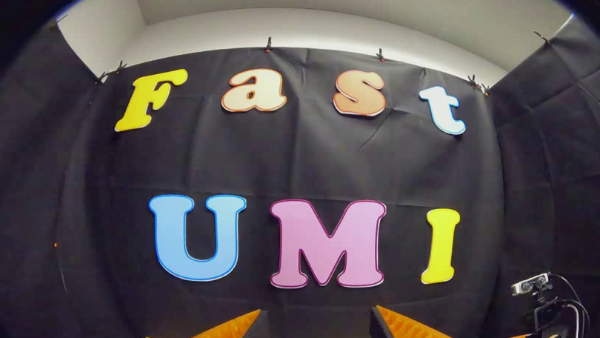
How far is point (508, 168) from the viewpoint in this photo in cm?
77.0

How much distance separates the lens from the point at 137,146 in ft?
2.446

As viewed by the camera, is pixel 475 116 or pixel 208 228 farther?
pixel 475 116

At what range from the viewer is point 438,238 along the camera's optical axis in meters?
0.699

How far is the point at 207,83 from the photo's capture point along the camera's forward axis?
2.800ft

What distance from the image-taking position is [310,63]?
3.003ft

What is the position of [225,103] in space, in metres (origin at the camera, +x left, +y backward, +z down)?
(0.276, -0.828, -0.285)

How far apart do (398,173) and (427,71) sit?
665 mm

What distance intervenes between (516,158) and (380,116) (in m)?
0.675

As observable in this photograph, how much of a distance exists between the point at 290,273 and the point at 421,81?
3.433ft

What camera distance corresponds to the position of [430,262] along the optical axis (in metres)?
0.672

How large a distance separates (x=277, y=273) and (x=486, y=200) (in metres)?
0.880

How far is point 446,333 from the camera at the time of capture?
58.4cm

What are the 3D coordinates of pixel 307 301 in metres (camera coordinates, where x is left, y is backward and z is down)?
(-0.018, -0.630, 0.463)

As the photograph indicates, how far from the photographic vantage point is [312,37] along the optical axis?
1013 millimetres

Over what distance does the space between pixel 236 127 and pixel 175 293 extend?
67.9 cm

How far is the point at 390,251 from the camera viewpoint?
680 millimetres

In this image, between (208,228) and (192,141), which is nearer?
(208,228)

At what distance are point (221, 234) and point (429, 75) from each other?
1.167 meters

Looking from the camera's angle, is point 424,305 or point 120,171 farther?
point 120,171

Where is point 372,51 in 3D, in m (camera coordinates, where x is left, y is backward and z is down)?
(-0.332, -0.995, -0.671)
